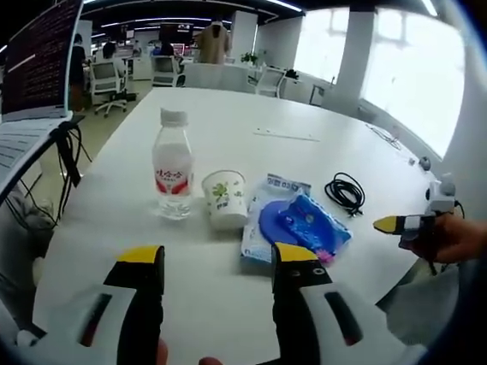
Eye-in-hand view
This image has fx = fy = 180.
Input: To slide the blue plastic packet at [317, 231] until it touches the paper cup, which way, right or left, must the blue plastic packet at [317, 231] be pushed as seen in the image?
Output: left
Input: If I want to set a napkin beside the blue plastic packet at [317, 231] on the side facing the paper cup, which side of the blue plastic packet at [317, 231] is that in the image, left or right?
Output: left
